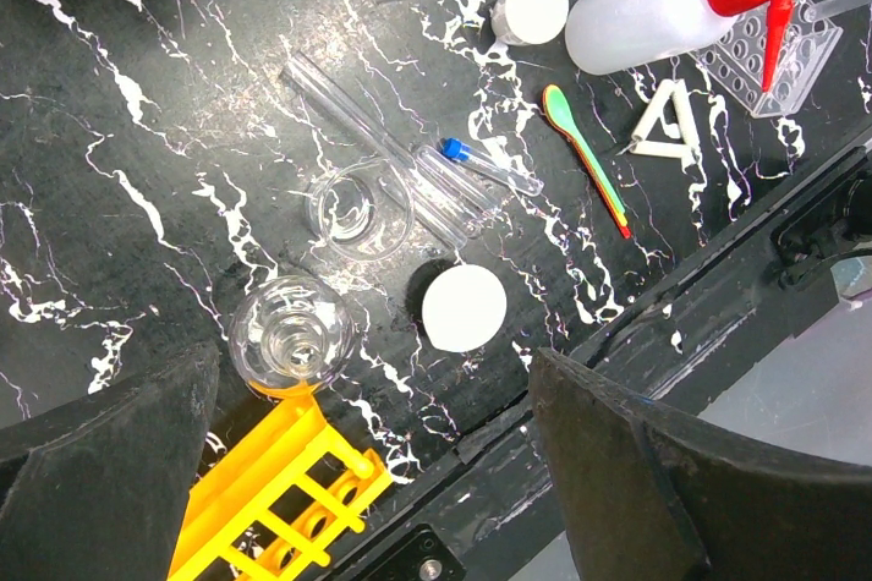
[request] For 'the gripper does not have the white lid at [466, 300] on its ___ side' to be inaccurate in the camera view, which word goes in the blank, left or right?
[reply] right
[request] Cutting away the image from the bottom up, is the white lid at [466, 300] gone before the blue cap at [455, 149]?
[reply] yes
